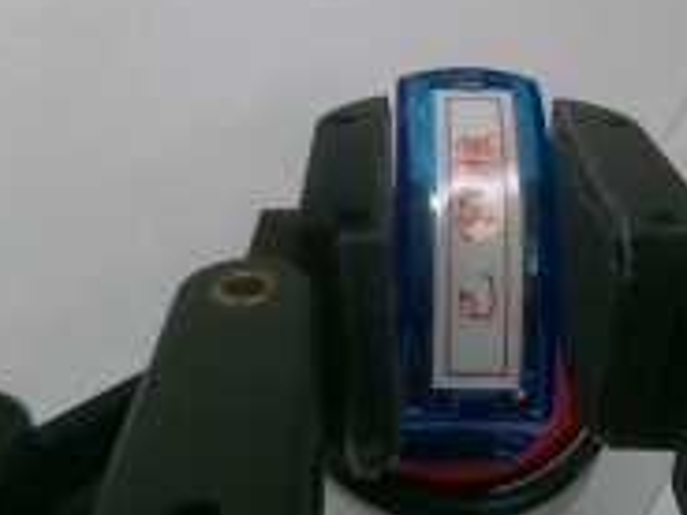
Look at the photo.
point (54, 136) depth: 0.18 meters
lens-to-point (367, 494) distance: 0.14 meters
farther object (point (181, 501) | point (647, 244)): Point (647, 244)
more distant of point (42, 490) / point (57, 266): Point (57, 266)
